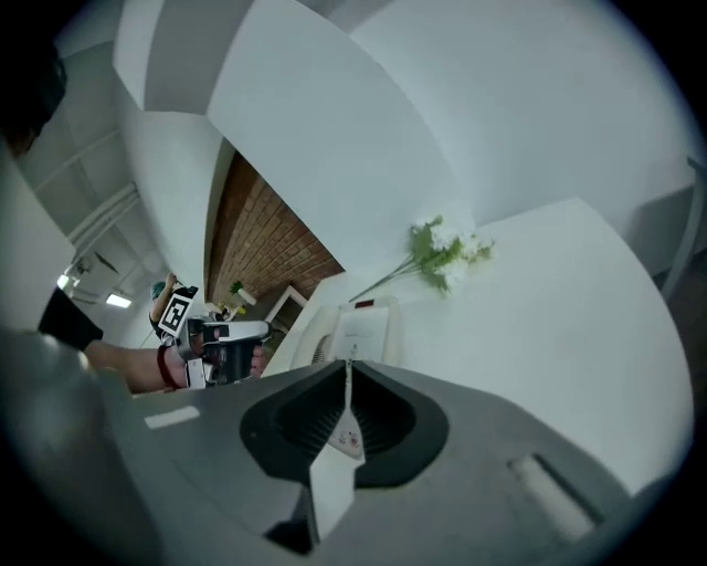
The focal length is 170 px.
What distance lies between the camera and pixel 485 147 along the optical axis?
7.71 inches

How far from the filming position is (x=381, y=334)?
0.263m

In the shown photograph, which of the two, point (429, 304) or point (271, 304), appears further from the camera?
point (271, 304)

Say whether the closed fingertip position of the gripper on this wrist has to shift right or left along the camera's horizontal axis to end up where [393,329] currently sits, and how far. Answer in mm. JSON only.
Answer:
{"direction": "right", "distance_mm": 69}

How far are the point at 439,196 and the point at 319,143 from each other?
10.15 inches

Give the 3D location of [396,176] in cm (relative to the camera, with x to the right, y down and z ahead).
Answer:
(8.3, -19.8, 28.4)

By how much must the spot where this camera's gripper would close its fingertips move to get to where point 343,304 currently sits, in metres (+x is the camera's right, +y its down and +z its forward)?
(-0.016, 0.007, 0.297)

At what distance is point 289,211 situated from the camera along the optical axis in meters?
0.621

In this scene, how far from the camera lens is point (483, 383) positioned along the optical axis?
12.6 centimetres

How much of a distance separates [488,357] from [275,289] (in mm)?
1265

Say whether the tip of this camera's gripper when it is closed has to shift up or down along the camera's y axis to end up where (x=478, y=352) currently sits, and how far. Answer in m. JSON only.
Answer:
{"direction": "down", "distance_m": 0.026}

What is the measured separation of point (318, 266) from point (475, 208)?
0.674 metres

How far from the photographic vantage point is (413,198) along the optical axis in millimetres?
302

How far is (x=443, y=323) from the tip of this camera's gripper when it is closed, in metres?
0.161

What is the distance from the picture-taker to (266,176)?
365 mm

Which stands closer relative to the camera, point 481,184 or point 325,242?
point 481,184

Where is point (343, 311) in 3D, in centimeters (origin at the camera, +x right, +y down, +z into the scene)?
(-2.2, 7.1, 37.6)

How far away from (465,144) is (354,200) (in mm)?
244

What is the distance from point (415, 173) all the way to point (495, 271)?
0.712 feet

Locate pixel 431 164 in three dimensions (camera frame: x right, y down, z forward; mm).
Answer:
(140, -207, 247)

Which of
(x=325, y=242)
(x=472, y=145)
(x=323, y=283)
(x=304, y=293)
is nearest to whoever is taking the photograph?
(x=472, y=145)

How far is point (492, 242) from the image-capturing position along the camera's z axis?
0.714ft

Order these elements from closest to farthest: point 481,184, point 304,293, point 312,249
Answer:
point 481,184 < point 312,249 < point 304,293

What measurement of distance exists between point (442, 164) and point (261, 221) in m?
0.766

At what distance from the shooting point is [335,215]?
0.391 m

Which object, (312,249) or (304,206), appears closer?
(304,206)

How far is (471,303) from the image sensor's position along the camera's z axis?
19.4cm
